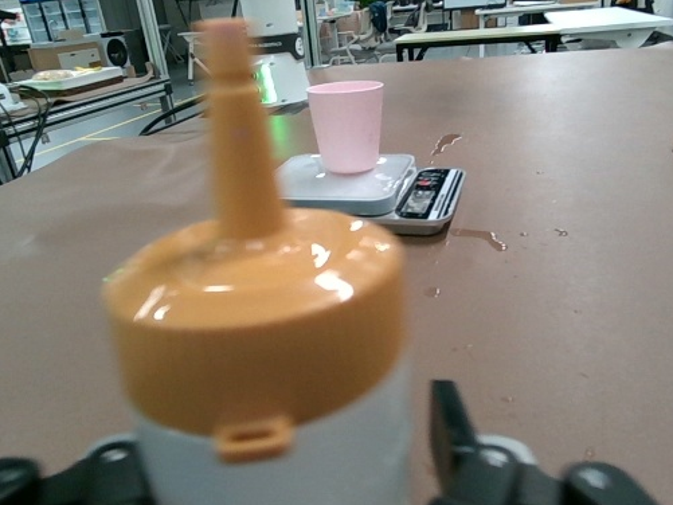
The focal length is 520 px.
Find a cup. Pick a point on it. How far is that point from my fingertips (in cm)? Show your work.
Where the fingertips would meet: pixel (323, 400), depth ≈ 16.4 cm
Cup: pixel (344, 108), depth ≈ 48.7 cm
Ahead = object depth − fingertip depth = 48.7 − 16.4 = 32.3 cm
Right of the fingertips ≈ -0.2 cm
Down from the fingertips ≈ -15.7 cm
Straight-line distance = √(ahead² + right² + down²) = √(32.3² + (-0.2)² + (-15.7)²) = 35.9 cm
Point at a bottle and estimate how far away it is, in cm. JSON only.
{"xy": [257, 323], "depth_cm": 7.5}
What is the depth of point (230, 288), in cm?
7.9
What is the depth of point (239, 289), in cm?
7.9
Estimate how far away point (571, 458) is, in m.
0.233
